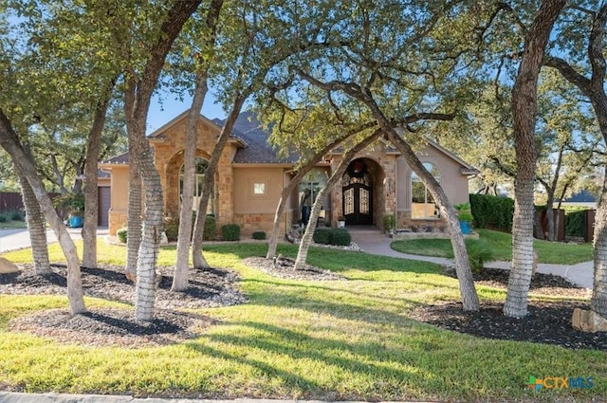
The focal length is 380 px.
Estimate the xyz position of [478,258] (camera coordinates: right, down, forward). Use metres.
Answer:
(4.77, 1.55, 10.27)

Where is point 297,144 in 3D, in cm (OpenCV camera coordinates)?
(-19, -172, 1141)

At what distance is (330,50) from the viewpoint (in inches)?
324

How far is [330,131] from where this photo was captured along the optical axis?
10.9 m

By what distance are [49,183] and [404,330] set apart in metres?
37.8

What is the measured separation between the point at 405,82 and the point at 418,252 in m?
7.54

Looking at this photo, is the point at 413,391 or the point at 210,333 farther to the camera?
the point at 210,333

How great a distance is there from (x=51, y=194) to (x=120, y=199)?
46.1 ft

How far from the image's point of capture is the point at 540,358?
4297mm

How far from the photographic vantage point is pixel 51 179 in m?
28.1

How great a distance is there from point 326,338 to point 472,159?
863 inches

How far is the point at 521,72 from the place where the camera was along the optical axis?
5.64 m

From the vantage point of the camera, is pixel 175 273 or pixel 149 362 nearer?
pixel 149 362

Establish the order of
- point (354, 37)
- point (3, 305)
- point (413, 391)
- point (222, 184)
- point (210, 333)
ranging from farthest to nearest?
point (222, 184), point (354, 37), point (3, 305), point (210, 333), point (413, 391)

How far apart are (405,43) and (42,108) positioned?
717 cm

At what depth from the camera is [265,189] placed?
16.6 metres

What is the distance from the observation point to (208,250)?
44.3 feet

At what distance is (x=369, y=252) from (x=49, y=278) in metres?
10.2

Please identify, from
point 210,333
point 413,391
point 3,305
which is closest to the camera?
point 413,391

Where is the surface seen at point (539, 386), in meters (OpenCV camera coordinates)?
(2.31, 1.82, 3.70)

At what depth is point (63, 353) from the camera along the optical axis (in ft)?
14.2

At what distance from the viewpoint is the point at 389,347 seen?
4676 mm

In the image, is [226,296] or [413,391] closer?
[413,391]
